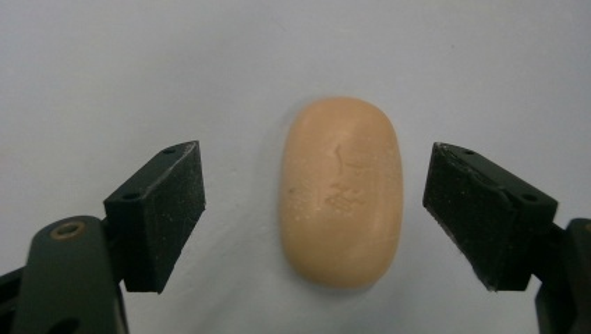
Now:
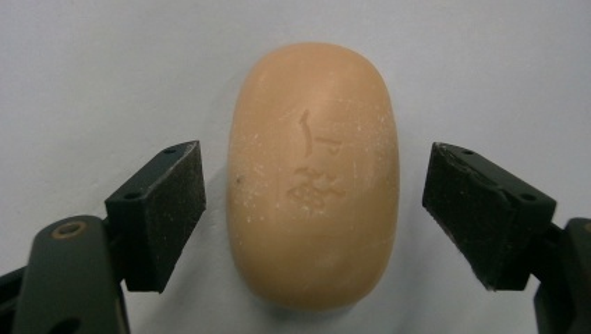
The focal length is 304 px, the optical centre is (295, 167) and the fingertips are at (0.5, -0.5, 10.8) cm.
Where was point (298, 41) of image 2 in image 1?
[329, 93]
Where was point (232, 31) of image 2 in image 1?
[280, 84]
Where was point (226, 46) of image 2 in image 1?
[276, 94]
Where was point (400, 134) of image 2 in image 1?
[404, 163]
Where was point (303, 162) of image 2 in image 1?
[336, 180]
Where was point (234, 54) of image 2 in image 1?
[282, 101]
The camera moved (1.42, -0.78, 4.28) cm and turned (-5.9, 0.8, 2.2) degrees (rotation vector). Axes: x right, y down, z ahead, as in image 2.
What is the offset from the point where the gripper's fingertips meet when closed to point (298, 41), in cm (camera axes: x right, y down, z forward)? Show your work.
Same point in image 1: (329, 93)
Lens distortion: small
Without the rotation = (329, 93) rotated by (5.9, -0.8, -2.2) degrees = (322, 58)
Disparity in x = 322 - 298 = 24 px
Pixels from centre = 322 - 295 = 27 px
Depth = (focal length * move right - pixels from centre * move ahead) / disparity = (304 * 1.42 - 27 * 4.28) / 24 = (431.68 - 115.56) / 24 = 316.12 / 24 = 13.2 cm
Right of the camera = (x - centre x) * depth / focal length = (298 - 295) * 13.2 / 304 = 0.1 cm
Down from the camera = (y - centre y) * depth / focal length = (41 - 167) * 13.2 / 304 = -5.5 cm
From the fingertips = (right, down, depth) - fingertips = (0.1, -5.5, 13.2) - (0.5, -0.5, 10.8) = (-0.4, -5.0, 2.4) cm
If I closed now, would that point be between the fingertips? no
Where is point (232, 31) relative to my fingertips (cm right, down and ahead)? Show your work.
Same point in image 1: (280, 84)
Lens distortion: small
Without the rotation = (280, 84) rotated by (5.9, -0.8, -2.2) degrees = (271, 50)
Disparity in x = 271 - 232 = 39 px
Pixels from centre = 271 - 295 = -24 px
Depth = (focal length * move right - pixels from centre * move ahead) / disparity = (304 * 1.42 - (-24) * 4.28) / 39 = (431.68 - (-102.72)) / 39 = 534.4 / 39 = 13.7 cm
Right of the camera = (x - centre x) * depth / focal length = (232 - 295) * 13.7 / 304 = -2.8 cm
Down from the camera = (y - centre y) * depth / focal length = (31 - 167) * 13.7 / 304 = -6.1 cm
From the fingertips = (right, down, depth) - fingertips = (-2.8, -6.1, 13.7) - (0.5, -0.5, 10.8) = (-3.3, -5.6, 2.9) cm
If I closed now, would that point be between the fingertips? no
